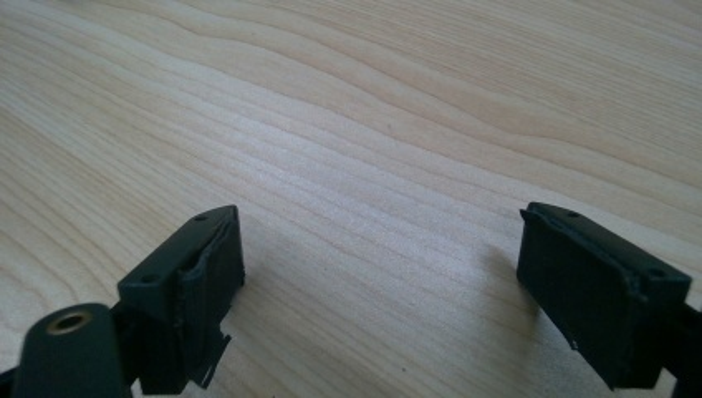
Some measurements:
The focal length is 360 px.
Relative to the camera, is point column 287, row 98 farther off than point column 338, row 216? Return a boolean.
=> true
For point column 606, row 20 and point column 318, row 150, how much farther from the camera is the first? Reply in plain English.
=> The gap is 3.2 cm.
So how far away from us is point column 462, row 204 in this picture? Reply in plain English.
=> I'd say 11.6 cm.
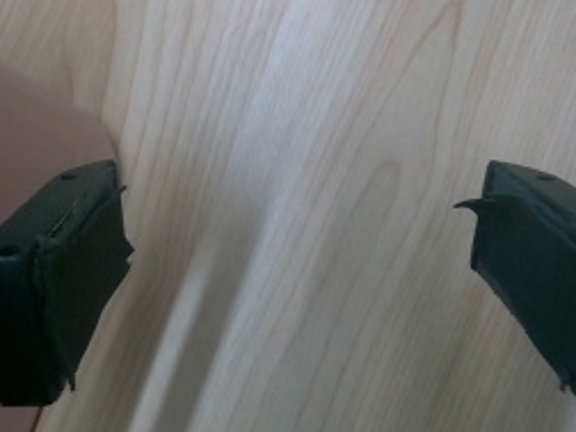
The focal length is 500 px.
Relative to the camera, is point column 385, row 51 farther off than point column 558, row 248? Return a boolean.
=> true
For point column 179, row 14 and point column 330, row 334, how much farther from the camera is the first? Reply in plain English.
=> The gap is 2.6 cm.
So how far away from us is point column 117, row 142 in this picture? Reply in plain English.
=> I'd say 16.8 cm.
